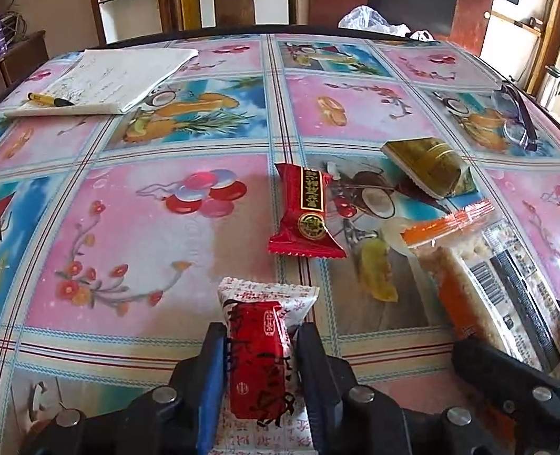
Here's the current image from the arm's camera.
- At which pixel can you see a candy, and how far away, in mm? Don't guess: give "skip" if it isn't shown.
- (262, 362), 100 mm
